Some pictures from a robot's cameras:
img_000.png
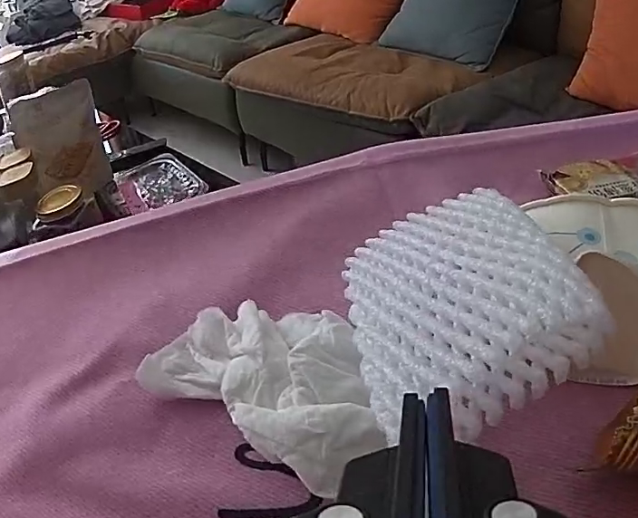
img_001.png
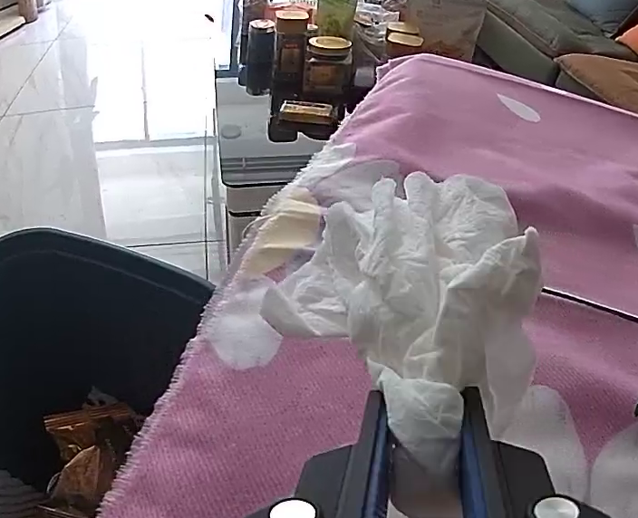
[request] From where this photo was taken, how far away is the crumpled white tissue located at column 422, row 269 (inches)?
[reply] 4.6
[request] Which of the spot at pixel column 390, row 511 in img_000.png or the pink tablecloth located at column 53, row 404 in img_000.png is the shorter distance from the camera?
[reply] spot at pixel column 390, row 511 in img_000.png
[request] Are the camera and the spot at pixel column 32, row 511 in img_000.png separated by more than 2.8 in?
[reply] yes
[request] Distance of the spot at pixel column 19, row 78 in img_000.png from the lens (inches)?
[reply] 55.9
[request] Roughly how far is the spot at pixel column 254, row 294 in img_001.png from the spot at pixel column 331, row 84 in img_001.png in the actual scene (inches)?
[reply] 34.1
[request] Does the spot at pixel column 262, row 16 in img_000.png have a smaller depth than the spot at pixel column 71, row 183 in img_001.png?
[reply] no
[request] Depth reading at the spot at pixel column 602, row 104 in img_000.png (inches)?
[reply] 43.4
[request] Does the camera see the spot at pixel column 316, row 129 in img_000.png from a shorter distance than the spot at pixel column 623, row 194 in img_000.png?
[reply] no
